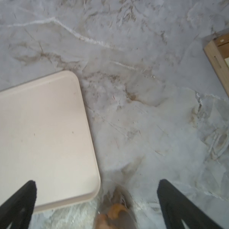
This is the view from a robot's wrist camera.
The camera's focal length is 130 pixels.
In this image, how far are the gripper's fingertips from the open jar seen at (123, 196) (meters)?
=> My estimate: 0.197m.
